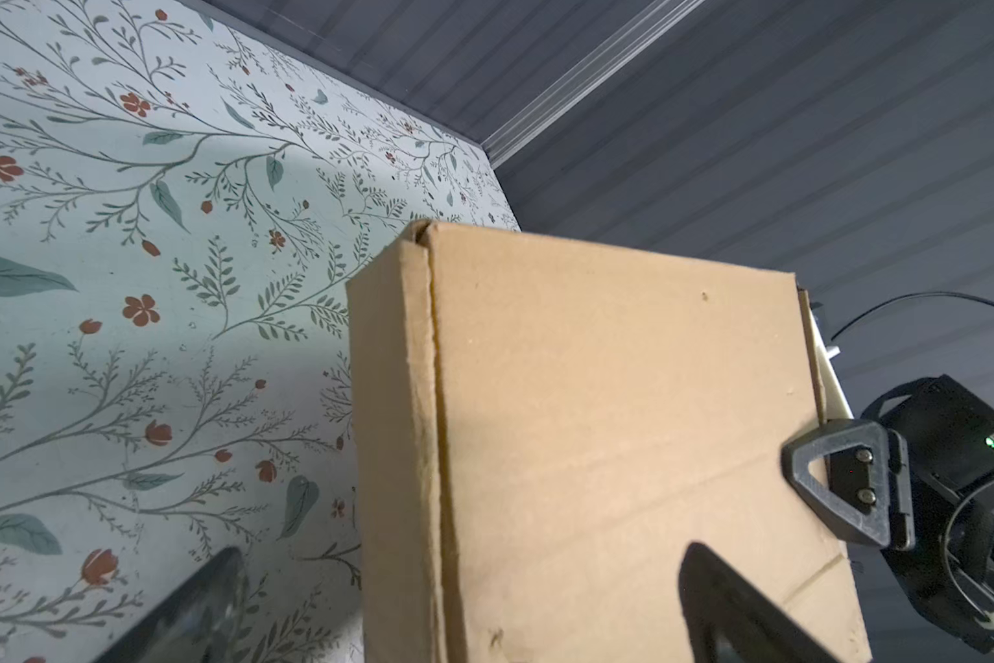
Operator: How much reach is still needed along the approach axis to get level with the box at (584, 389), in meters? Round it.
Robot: 0.06
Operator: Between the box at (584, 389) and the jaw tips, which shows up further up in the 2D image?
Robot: the box at (584, 389)
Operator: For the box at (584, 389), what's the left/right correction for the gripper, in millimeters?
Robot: right: 44
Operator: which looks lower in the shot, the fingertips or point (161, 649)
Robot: point (161, 649)
